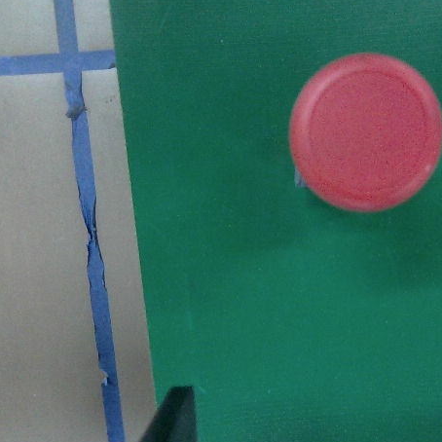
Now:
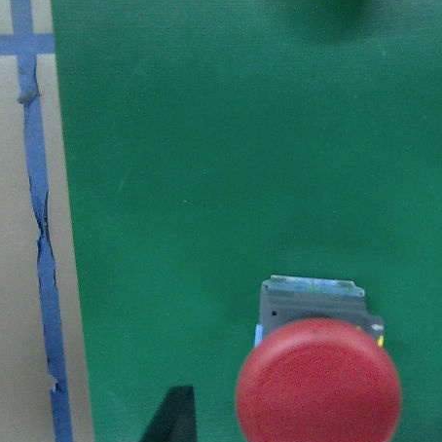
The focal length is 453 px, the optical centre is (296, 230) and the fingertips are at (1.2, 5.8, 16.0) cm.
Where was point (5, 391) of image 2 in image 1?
[59, 386]
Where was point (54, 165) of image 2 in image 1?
[101, 174]
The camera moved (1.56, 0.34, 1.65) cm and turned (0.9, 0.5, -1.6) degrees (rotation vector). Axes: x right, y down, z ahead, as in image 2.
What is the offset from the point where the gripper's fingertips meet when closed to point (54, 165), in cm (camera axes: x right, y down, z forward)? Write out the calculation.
In image 1: (101, 174)
Lens distortion: small
Without the rotation = (101, 174) rotated by (-0.9, -0.5, 1.6) degrees = (98, 176)
Disparity in x = 98 - 54 = 44 px
Pixels from centre = 98 - 296 = -198 px
Depth = (focal length · move right - pixels from centre · move ahead) / disparity = (453 · 1.56 - (-198) · 1.65) / 44 = (706.68 - (-326.7)) / 44 = 1033.38 / 44 = 23.5 cm
Right of the camera = (x - centre x) · depth / focal length = (54 - 296) · 23.5 / 453 = -12.6 cm
Down from the camera = (y - centre y) · depth / focal length = (165 - 230) · 23.5 / 453 = -3.4 cm
Offset = (right, down, depth) - fingertips = (-12.6, -3.4, 23.5) - (1.2, 5.8, 16.0) = (-13.8, -9.2, 7.5) cm
Between the fingers? no
